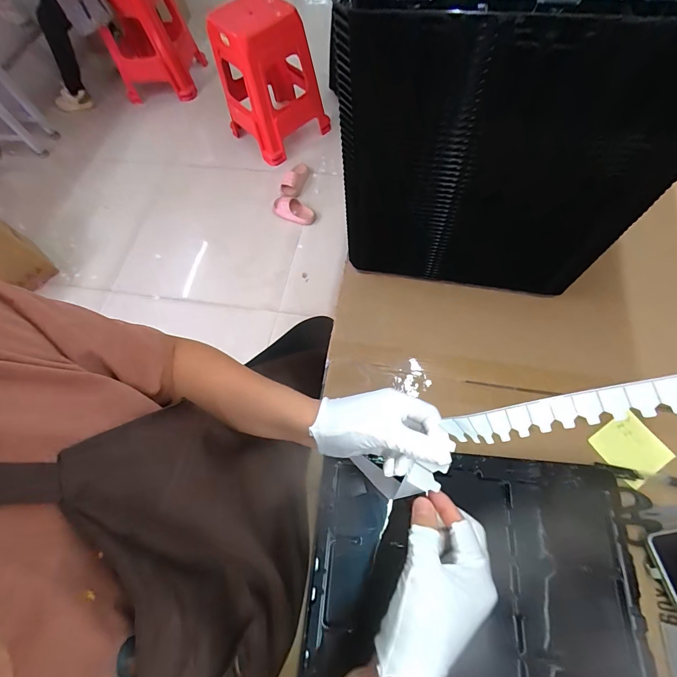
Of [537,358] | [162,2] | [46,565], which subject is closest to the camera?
[46,565]

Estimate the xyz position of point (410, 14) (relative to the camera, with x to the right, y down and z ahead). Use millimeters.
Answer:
(57, -256, 274)

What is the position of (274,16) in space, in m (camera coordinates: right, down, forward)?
(-0.227, -1.149, 1.241)

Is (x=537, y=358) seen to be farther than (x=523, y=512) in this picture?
Yes

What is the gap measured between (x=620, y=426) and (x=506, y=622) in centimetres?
29.1

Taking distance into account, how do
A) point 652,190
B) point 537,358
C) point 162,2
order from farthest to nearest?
point 162,2, point 537,358, point 652,190

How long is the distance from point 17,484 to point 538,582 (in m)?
0.46

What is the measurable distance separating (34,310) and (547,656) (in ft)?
1.77

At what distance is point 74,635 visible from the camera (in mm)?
190

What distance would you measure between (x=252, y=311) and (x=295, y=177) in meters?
0.69

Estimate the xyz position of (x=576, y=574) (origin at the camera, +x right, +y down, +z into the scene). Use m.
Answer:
(0.254, 0.252, 0.368)

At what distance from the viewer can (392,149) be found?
37.8cm

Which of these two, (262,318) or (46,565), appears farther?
(262,318)

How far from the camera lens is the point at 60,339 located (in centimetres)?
25.7

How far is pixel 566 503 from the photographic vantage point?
39.4 cm

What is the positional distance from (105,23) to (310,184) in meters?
1.07

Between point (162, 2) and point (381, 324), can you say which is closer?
point (381, 324)

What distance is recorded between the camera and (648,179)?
1.137ft

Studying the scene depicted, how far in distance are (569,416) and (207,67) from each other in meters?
2.13

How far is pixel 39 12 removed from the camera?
1453 millimetres

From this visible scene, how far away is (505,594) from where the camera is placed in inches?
14.57

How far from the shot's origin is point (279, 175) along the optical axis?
5.527 feet

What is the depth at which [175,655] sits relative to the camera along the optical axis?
223 mm
